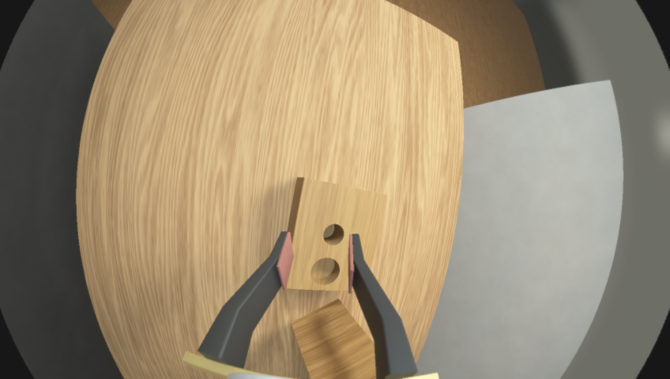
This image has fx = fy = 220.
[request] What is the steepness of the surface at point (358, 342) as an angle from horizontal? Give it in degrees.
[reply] 90
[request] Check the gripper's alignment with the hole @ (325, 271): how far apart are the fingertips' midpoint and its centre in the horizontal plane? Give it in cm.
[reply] 4.5
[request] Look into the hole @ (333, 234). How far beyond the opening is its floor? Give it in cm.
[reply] 2.7
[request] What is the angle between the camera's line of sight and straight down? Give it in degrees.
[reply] 20
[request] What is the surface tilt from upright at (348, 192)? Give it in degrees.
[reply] 90
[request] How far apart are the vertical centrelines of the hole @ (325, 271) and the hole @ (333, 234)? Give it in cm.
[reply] 3.7
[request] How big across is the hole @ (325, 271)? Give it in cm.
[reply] 2.9
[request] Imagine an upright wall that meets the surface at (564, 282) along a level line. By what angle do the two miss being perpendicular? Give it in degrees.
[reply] 90
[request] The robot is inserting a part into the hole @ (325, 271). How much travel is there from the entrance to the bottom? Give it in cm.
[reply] 1.5
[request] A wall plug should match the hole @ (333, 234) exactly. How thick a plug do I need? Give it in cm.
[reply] 2.0
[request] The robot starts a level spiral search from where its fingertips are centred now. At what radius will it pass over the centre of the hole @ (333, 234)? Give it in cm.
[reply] 2.6
